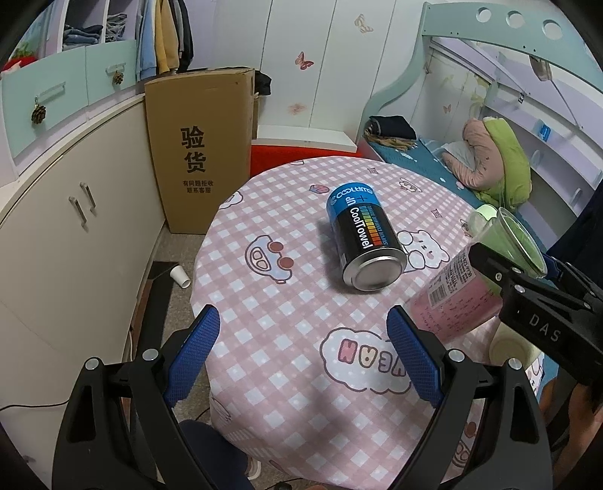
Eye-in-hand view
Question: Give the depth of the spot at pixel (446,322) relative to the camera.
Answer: 6.4 in

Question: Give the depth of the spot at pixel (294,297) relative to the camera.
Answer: 8.8 in

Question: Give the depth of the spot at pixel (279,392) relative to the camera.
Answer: 6.1 in

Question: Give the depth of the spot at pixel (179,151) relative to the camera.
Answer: 34.0 in

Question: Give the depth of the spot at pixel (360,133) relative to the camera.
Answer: 61.8 in

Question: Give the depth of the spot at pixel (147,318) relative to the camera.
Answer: 32.4 in

